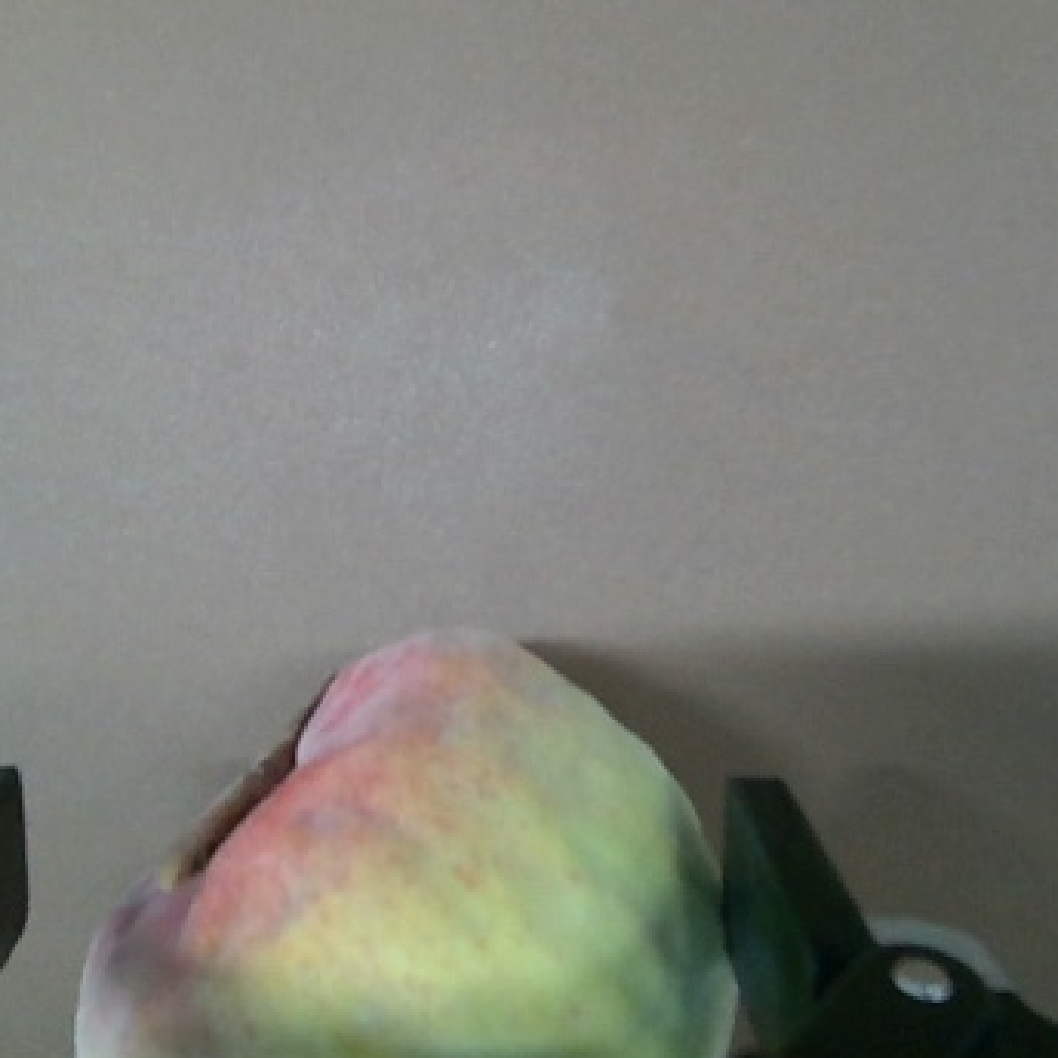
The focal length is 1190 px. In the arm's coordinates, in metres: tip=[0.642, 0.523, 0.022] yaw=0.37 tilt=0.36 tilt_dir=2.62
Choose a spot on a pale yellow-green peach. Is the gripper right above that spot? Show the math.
Pale yellow-green peach: pixel (429, 887)
Where the gripper would land: (384, 800)
Error right in the picture ≈ 0.018 m
Error up in the picture ≈ 0.000 m
Picture right, in the arm's axes = (cos(yaw), sin(yaw)) = (cos(0.37), sin(0.37)) = (0.932, 0.362)
Picture up, in the arm's axes = (-sin(yaw), cos(yaw)) = (-0.362, 0.932)
Move = error right × picture right + error up × picture up = 0.018 × (0.932, 0.362) + 0.000 × (-0.362, 0.932) = (0.017, 0.007) m
Target = tip + move = (0.642, 0.523) + (0.017, 0.007) = (0.659, 0.530) m
Distance to move = √(0.017² + 0.007²) = 0.018 m
Lined up (within 0.02 m)? 0.018 < 0.02, so yes
